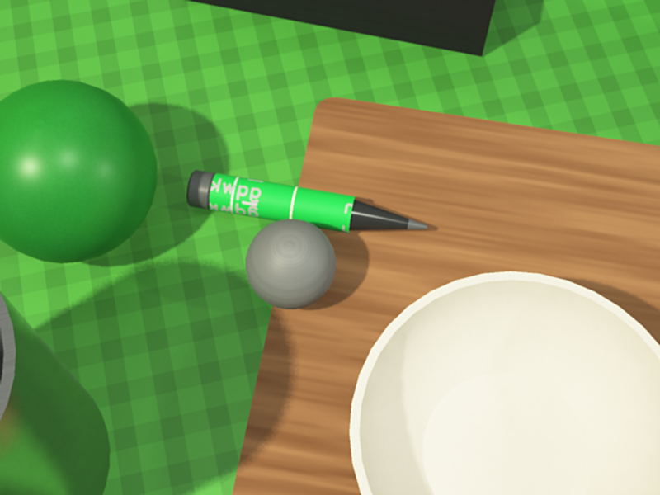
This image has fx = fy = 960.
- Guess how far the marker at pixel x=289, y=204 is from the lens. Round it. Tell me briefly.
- Around 37 centimetres.
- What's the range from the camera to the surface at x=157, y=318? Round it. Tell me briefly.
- Looks like 36 centimetres.
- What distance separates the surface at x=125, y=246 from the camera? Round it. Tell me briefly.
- About 38 centimetres.
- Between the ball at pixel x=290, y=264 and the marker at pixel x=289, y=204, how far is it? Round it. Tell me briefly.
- roughly 4 centimetres
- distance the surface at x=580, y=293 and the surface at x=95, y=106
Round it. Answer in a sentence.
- It's about 18 centimetres.
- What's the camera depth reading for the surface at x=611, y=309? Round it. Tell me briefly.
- Maybe 33 centimetres.
